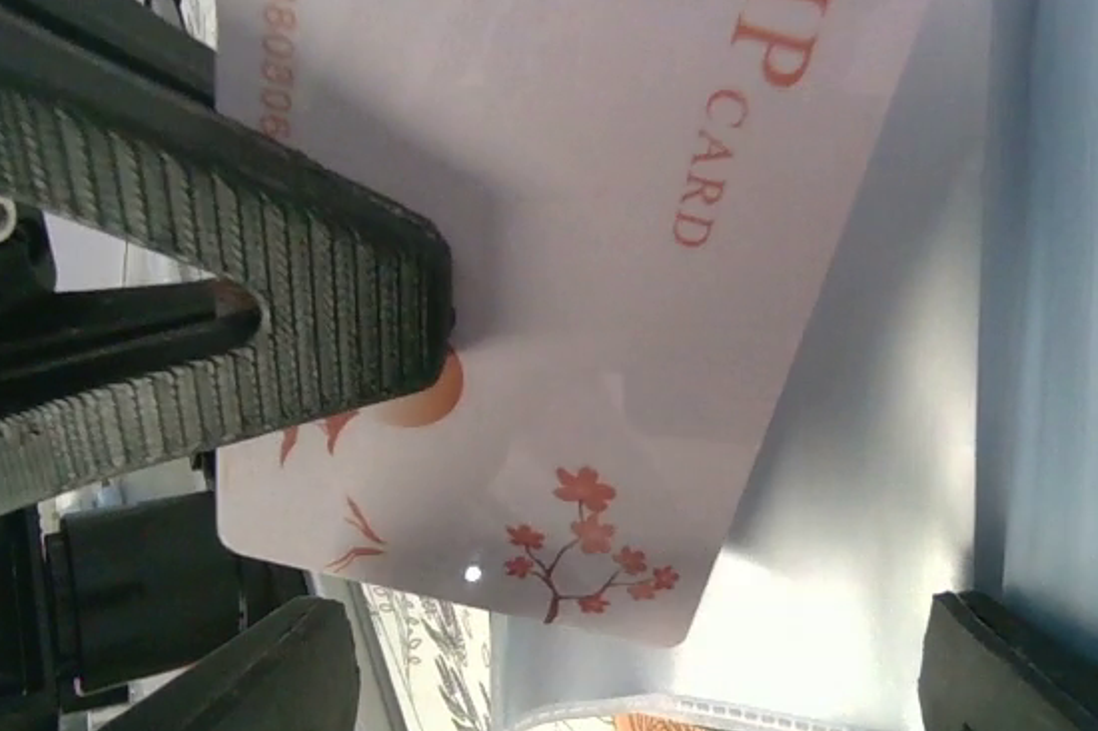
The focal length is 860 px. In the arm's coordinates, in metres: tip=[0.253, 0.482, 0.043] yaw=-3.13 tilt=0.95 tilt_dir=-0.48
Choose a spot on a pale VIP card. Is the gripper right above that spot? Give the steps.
Pale VIP card: pixel (571, 38)
Going straight down, the gripper lands at: (662, 637)
Gap right in the picture ≈ 0.017 m, after correcting for the viewing angle (in raw pixels, the point is left of the landing spot)
Gap up in the picture ≈ 0.059 m
Picture right, in the arm's axes = (cos(yaw), sin(yaw)) = (cos(-3.13), sin(-3.13)) = (-1.000, -0.012)
Picture up, in the arm's axes = (-sin(yaw), cos(yaw)) = (0.012, -1.000)
Move = gap right * picture right + gap up * picture up = 0.017 * (-1.000, -0.012) + 0.059 * (0.012, -1.000) = (-0.016, -0.059) m
Goal = tip + move = (0.253, 0.482) + (-0.016, -0.059) = (0.237, 0.423) m
Distance to move = sqrt((-0.016)^2 + (-0.059)^2) = 0.061 m
Lined up (within 0.02 m)? 0.061 >= 0.02, so no
